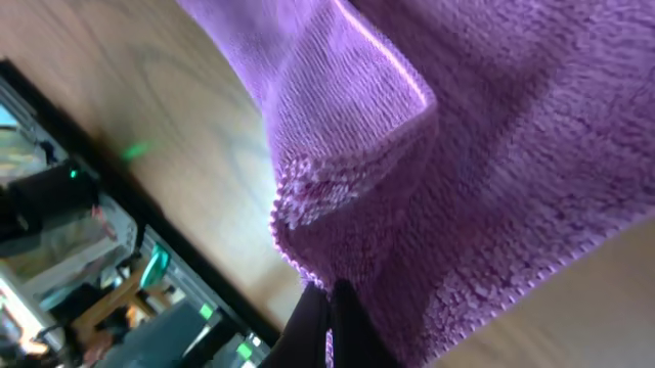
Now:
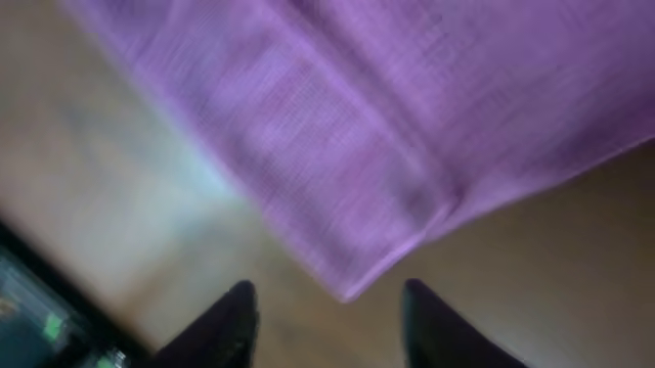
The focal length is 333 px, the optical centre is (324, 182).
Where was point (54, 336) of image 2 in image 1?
[207, 318]
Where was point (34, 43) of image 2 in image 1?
[207, 89]
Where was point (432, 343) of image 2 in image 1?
on the gripper
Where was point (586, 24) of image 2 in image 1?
out of view
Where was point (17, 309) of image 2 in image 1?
[183, 295]
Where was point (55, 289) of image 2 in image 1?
[209, 278]
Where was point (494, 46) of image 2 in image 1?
[572, 35]
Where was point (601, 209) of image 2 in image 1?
out of view
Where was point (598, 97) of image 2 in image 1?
out of view
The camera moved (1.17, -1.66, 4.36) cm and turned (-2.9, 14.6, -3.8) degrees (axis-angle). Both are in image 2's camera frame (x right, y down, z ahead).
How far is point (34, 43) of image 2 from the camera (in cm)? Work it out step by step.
In image 1: (207, 89)
Lens distortion: small
With the camera's turn undone = (207, 89) rotated by (2.9, -14.6, 3.8) degrees = (105, 44)
Disparity in x = 105 − 34 = 71 px
Pixels from centre = 105 − 324 = -219 px
Depth = (focal length × move right − pixels from centre × move ahead) / disparity = (333 × 1.17 − (-219) × 4.36) / 71 = (389.61 − (-954.84)) / 71 = 1344.45 / 71 = 18.9 cm
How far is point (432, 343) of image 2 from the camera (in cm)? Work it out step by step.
In image 1: it moves with the camera, so can't triangulate
Depth ≈ 7.0 cm
